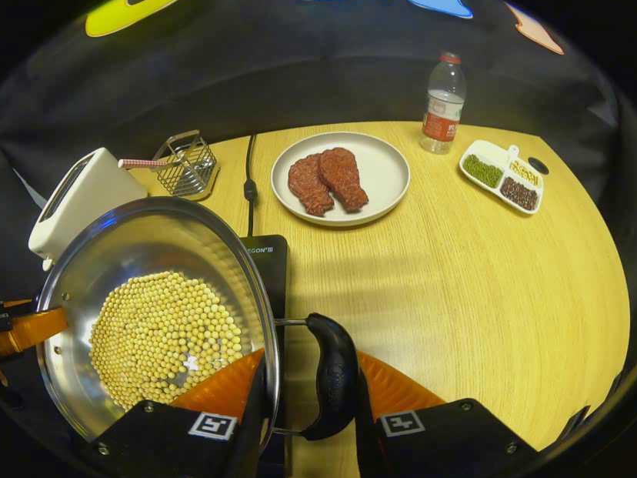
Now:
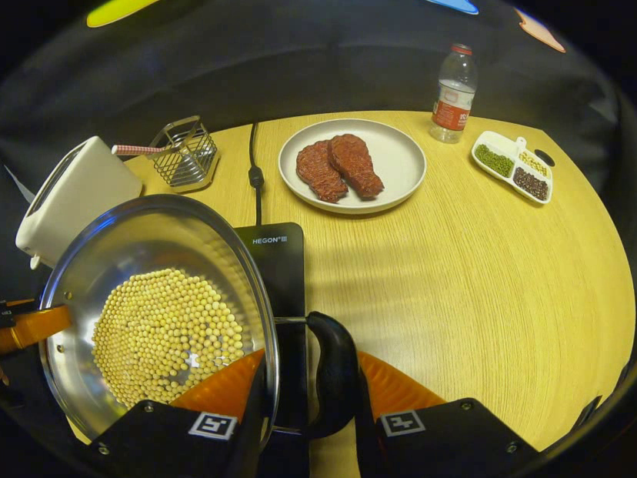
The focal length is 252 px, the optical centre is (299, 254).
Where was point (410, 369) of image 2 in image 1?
hidden
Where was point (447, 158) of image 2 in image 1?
[434, 170]
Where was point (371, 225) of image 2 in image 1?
[354, 236]
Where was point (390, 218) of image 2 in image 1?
[373, 230]
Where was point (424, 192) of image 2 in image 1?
[407, 204]
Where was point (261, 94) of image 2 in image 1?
[257, 107]
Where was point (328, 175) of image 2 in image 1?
[317, 188]
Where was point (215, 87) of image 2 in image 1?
[214, 101]
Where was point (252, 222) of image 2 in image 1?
[244, 233]
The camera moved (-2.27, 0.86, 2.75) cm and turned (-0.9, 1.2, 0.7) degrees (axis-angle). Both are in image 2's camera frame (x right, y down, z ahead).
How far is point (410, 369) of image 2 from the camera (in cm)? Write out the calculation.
In image 1: hidden, so can't triangulate
Depth ≈ 20.5 cm
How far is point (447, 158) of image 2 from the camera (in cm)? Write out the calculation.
In image 1: (434, 170)
Lens distortion: too large to triangulate
Depth ≈ 32.5 cm
